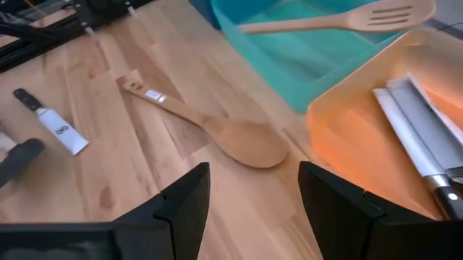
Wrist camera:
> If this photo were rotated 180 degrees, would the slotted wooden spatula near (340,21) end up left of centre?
yes
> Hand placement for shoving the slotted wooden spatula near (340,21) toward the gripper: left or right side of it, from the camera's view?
right
